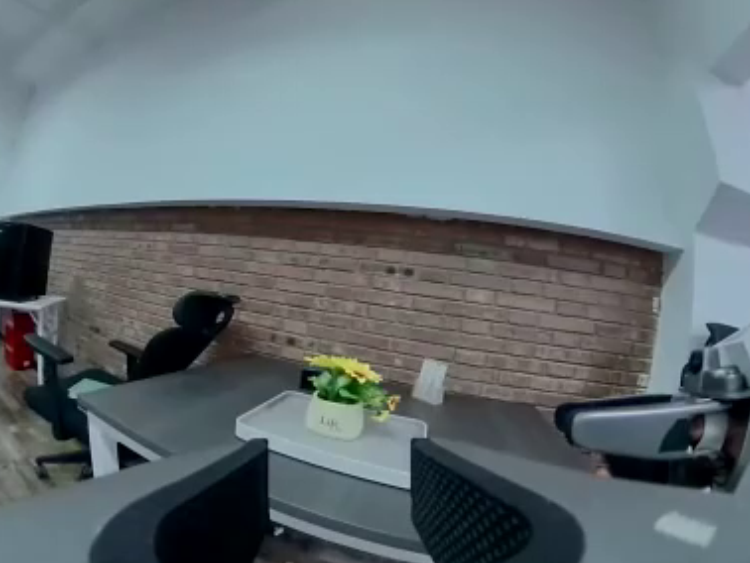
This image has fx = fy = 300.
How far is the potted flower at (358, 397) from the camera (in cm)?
63.9
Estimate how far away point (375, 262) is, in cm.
117.3
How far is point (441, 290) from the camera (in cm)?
110.2
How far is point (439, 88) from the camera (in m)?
0.986
